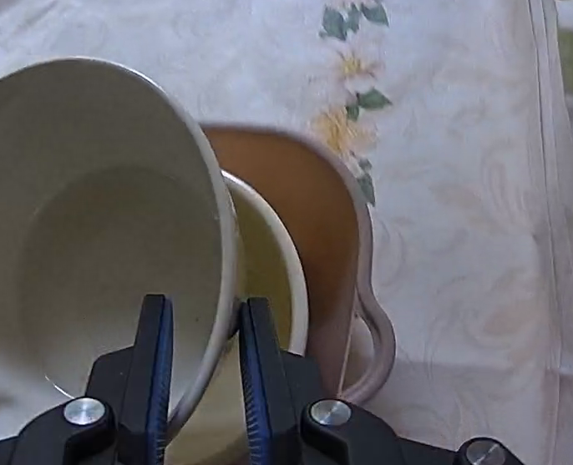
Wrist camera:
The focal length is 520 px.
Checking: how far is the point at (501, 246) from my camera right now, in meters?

0.208 m

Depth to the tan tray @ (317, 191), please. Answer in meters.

0.171 m

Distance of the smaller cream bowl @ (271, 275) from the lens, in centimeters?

15.0 cm

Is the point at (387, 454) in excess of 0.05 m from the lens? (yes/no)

yes

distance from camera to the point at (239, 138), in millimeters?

182 mm

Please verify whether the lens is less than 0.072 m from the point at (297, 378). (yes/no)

no

